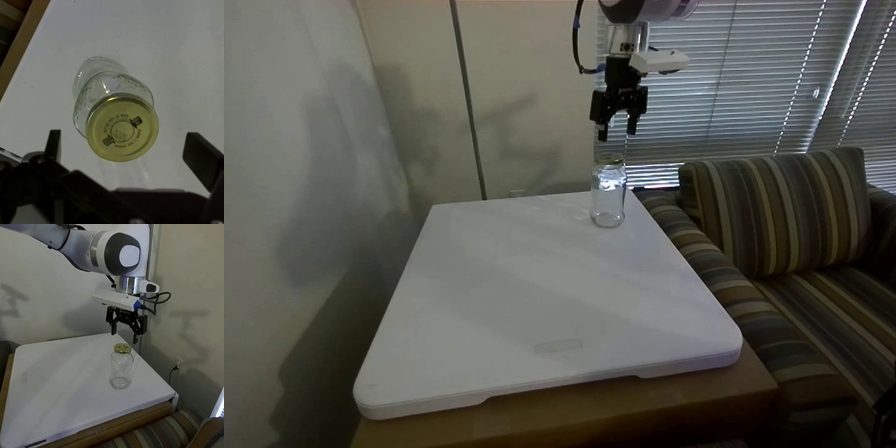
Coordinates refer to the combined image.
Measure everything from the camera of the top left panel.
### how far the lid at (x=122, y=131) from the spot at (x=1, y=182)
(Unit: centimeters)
Best guess: 12.5 centimeters.

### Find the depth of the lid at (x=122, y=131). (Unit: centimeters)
Close to 20.2 centimeters.

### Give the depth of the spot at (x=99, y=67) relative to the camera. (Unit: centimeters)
That's 28.6 centimeters.

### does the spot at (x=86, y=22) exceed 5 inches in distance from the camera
Yep

